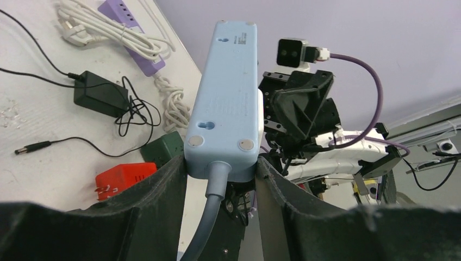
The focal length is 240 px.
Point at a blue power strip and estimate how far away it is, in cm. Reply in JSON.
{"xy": [221, 138], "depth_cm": 12.7}
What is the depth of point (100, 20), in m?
0.403
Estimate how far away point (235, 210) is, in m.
0.597
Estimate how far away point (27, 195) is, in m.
0.254
